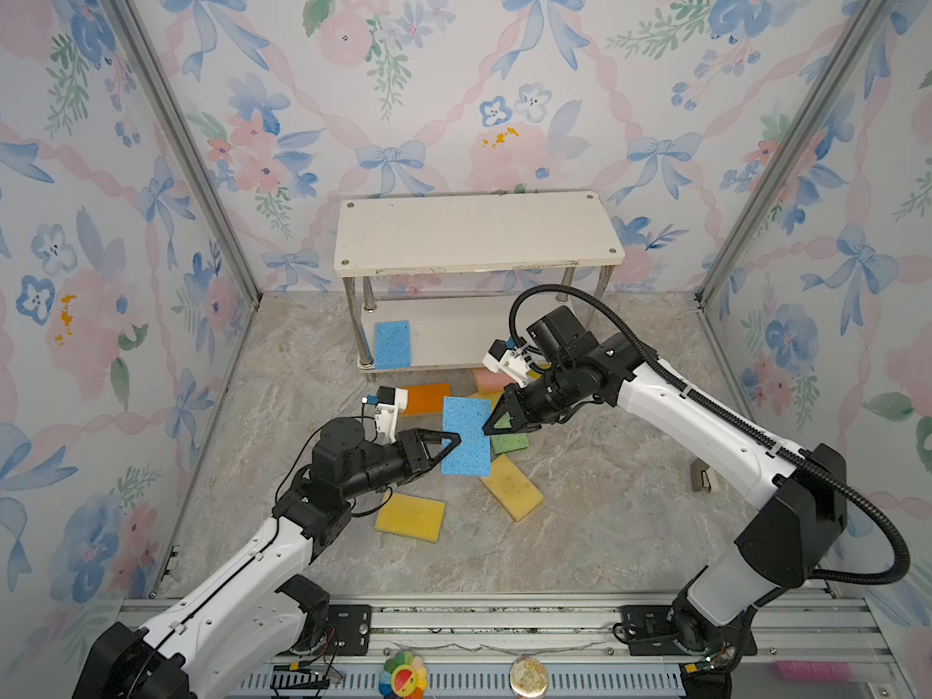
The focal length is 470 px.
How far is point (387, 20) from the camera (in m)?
0.798
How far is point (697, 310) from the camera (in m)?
1.234
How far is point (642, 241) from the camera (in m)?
1.148
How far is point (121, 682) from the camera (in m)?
0.450
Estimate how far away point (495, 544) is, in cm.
84.6
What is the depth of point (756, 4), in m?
0.776
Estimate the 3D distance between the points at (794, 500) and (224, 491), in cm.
89.7
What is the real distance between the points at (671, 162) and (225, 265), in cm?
103.4
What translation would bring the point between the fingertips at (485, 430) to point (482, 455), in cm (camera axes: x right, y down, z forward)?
-0.7, 3.5, -1.8
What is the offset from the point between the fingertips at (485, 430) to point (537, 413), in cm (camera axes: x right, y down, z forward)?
6.9, -3.8, -7.3
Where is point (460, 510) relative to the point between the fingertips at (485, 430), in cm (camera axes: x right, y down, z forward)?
-3.8, 17.3, 13.3
